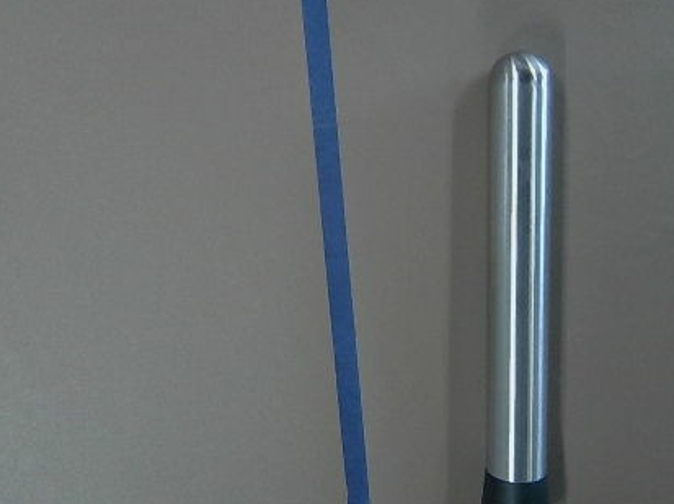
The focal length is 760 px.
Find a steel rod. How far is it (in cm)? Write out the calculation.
Pixel: (521, 309)
Edges: (489, 309), (553, 310)
Size in the image = √((553 − 489)² + (310 − 309)²) = 64 px
Actual size ≈ 2.7 cm
Depth = focal length × actual size ÷ size in the image = 760 × 2.7 ÷ 64 = 32.1 cm
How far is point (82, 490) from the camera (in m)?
0.32
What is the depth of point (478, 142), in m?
0.31
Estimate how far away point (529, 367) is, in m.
0.31
